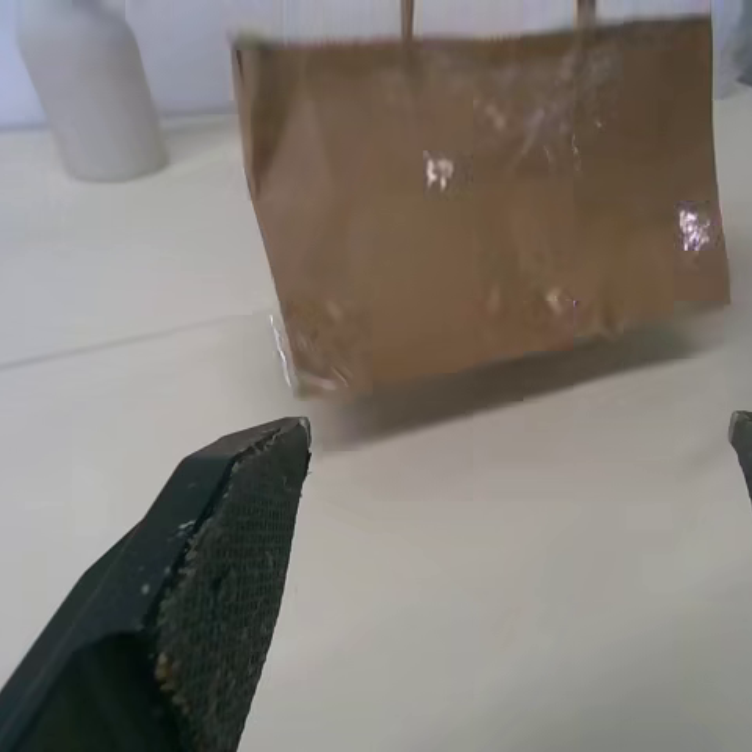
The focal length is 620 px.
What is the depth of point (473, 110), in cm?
25.1
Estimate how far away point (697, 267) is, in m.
0.292
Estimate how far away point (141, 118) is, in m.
0.485
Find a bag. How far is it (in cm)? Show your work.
Pixel: (470, 202)
Edges: (465, 40), (534, 350)
Size in the image = √((534 − 465)² + (350 − 40)²) = 318 px
Physical size ≈ 12.9 cm
Distance = focal length × physical size / size in the image = 620 × 12.9 / 318 = 25.2 cm
